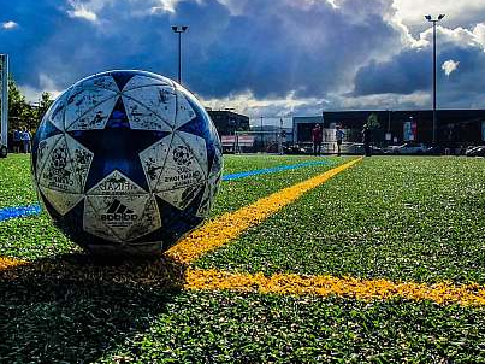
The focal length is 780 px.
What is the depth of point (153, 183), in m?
0.899
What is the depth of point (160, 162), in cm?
90.6
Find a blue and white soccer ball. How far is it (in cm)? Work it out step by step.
Position in the image: (126, 164)
Edge pixels: (78, 80), (172, 244)
Apparent size = √((172 − 78)² + (244 − 80)²) = 189 px
True size ≈ 22.0 cm
Distance = focal length × true size ÷ apparent size = 780 × 22.0 ÷ 189 = 90.8 cm
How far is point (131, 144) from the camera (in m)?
0.899
